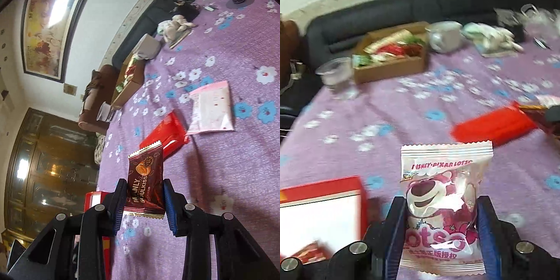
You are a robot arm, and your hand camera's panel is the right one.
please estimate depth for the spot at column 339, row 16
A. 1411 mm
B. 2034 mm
A. 1411 mm
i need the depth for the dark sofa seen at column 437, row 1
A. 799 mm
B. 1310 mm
B. 1310 mm
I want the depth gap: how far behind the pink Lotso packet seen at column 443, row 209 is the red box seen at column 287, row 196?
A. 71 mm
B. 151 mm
B. 151 mm
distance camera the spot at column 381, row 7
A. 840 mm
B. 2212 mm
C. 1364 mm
C. 1364 mm
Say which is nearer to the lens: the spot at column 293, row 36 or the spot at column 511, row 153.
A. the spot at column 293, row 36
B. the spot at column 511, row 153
B. the spot at column 511, row 153
